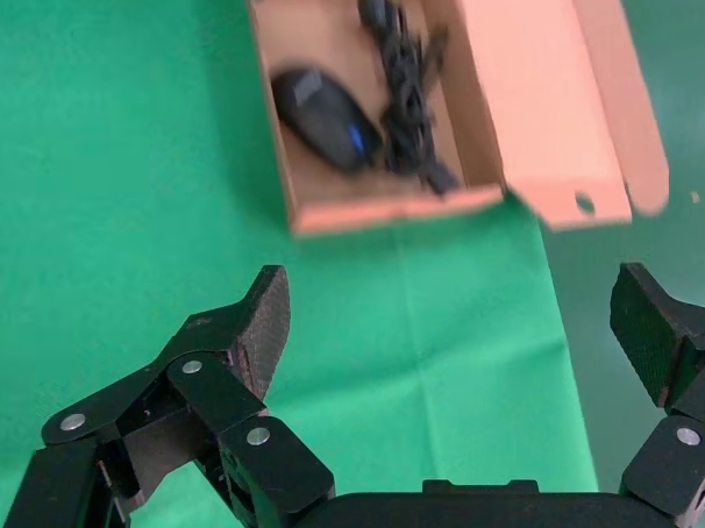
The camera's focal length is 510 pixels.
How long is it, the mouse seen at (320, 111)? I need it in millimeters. 103 mm
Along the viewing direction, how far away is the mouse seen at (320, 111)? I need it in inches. 16.4 in
